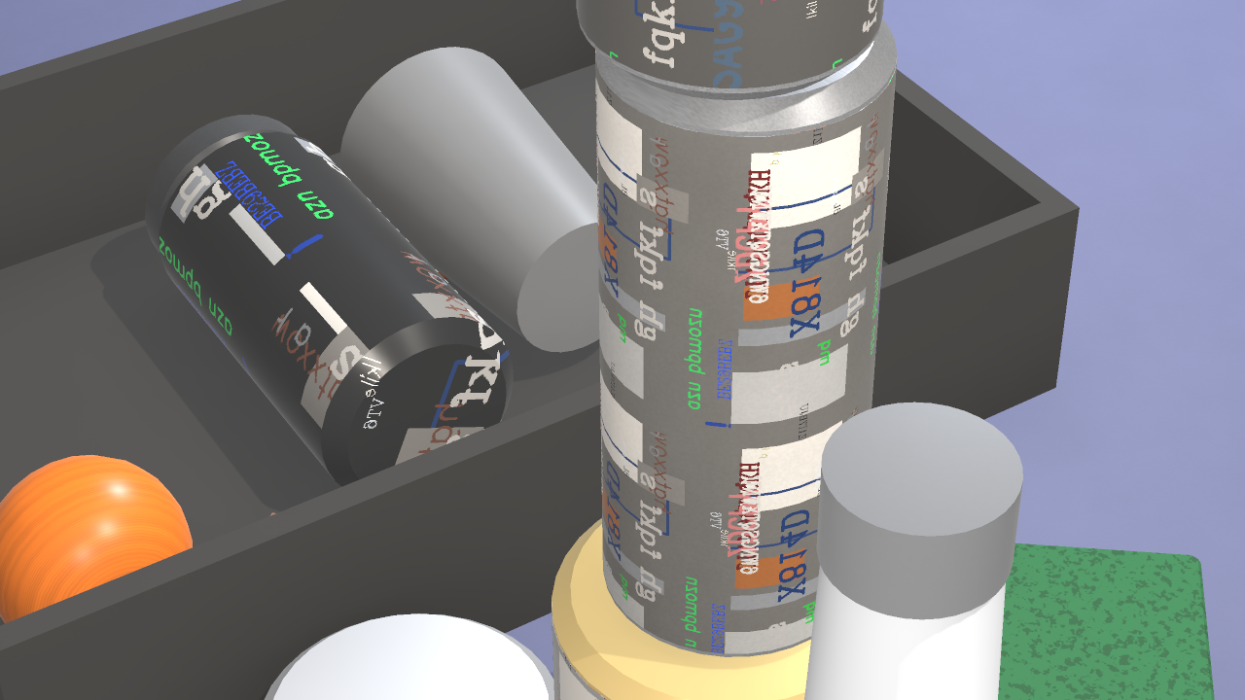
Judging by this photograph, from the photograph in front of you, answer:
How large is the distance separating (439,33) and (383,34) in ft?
0.080

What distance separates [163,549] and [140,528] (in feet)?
0.033

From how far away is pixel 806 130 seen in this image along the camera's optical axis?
432mm

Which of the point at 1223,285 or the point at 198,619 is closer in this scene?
the point at 198,619

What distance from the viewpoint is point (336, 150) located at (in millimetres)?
968

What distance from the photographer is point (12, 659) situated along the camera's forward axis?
67.1 centimetres

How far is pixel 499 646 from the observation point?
72.3 centimetres

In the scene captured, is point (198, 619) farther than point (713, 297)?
Yes

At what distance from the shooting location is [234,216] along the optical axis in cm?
83.2

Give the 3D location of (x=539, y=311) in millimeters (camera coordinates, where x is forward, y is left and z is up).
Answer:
(836, 27, 13)

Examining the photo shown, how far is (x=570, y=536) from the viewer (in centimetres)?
76.7

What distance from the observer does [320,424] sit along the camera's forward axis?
2.564 ft

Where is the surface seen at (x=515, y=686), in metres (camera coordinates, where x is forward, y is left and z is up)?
(0.710, 0.030, -0.094)

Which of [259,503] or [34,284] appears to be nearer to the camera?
[259,503]

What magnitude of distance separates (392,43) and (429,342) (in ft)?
0.690

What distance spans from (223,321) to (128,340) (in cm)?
6.7

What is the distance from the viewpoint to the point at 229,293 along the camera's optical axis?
0.823 meters
